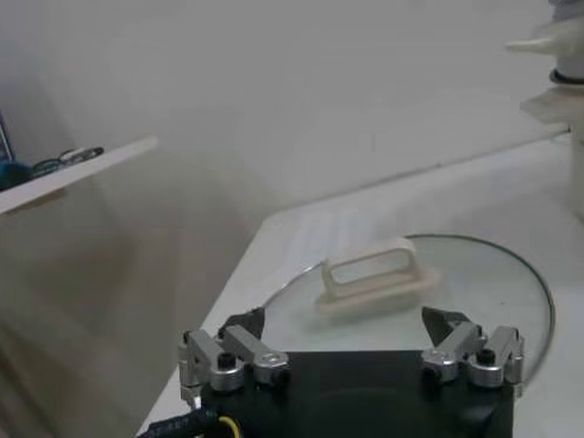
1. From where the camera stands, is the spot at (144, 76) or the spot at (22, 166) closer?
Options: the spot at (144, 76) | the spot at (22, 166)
the spot at (22, 166)
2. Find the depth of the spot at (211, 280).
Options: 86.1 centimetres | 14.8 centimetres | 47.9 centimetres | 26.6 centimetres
86.1 centimetres
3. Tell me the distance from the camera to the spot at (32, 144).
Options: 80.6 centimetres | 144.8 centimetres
80.6 centimetres
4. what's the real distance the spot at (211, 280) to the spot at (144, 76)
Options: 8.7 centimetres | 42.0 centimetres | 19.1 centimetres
42.0 centimetres
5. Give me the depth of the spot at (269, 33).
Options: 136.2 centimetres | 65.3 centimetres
65.3 centimetres
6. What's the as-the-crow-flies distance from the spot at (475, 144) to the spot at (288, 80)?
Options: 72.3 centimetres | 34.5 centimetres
34.5 centimetres
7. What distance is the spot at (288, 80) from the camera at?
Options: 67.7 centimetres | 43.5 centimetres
67.7 centimetres
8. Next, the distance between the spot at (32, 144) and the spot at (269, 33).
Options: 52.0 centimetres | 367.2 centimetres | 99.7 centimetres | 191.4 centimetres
52.0 centimetres
